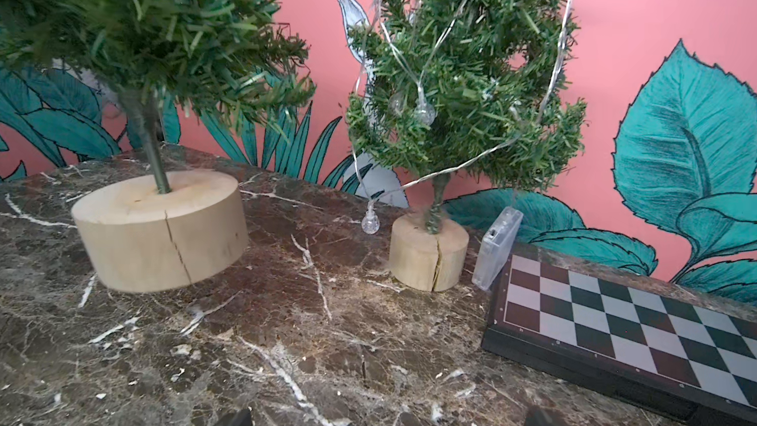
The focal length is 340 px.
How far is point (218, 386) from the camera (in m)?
0.270
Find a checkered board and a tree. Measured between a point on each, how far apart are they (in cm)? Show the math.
Checkered board: at (693, 356), depth ≈ 30.7 cm
Tree: at (459, 44), depth ≈ 25.9 cm
Gap in the image plane ≈ 32.8 cm
Depth gap = 30.7 − 25.9 = 4.8 cm
Distance = √(gap in the image plane² + depth gap²) = √(32.8² + 4.8²) = 33.1 cm
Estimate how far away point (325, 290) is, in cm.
38.0
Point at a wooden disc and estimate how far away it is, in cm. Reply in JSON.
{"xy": [161, 241], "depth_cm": 21.3}
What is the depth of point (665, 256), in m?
0.483
